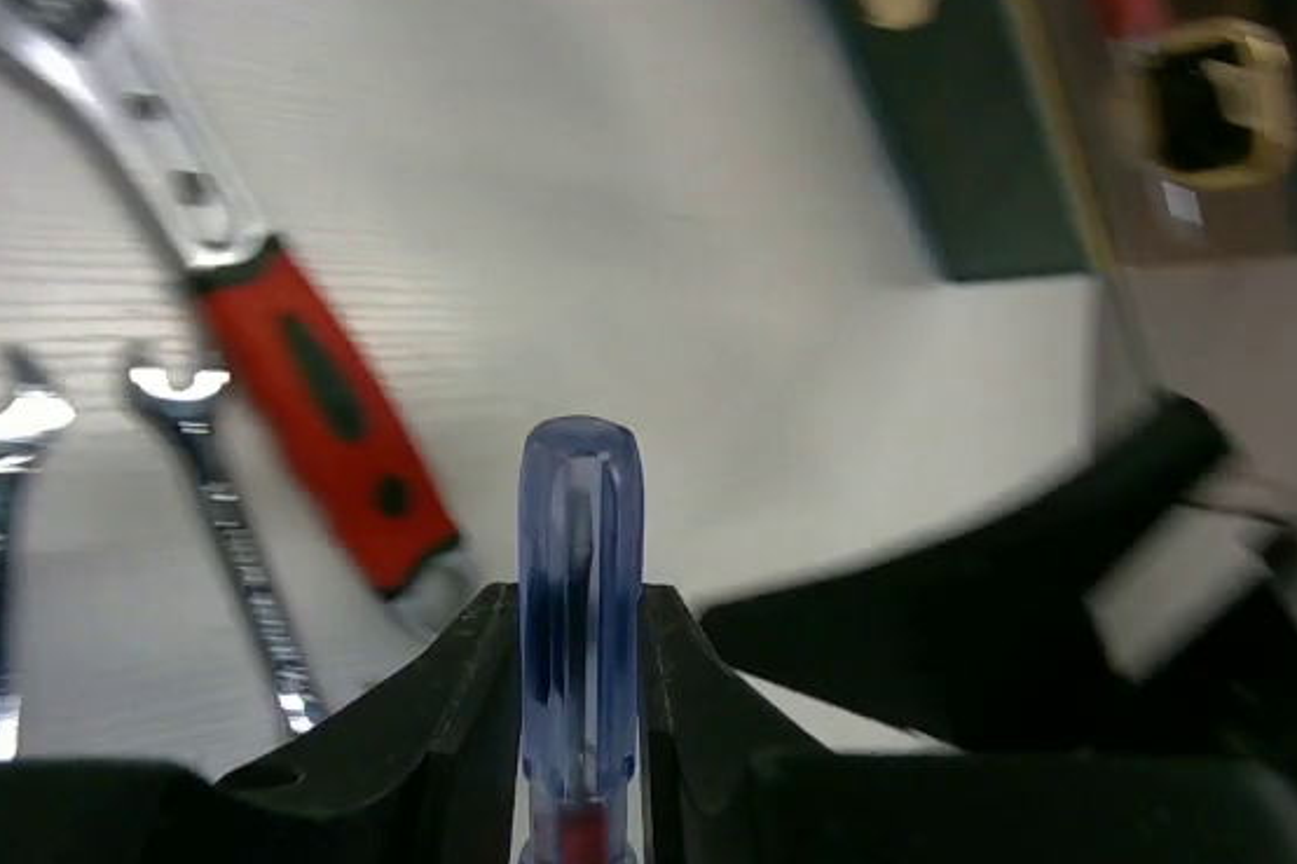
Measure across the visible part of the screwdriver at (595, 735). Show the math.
True size ≈ 1.8 cm
Endpoints: (523, 735), (635, 735)
Size in the image = 635 - 523 = 112 px
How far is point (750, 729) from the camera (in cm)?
8.7
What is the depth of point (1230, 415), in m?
0.619
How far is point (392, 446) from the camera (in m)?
0.265
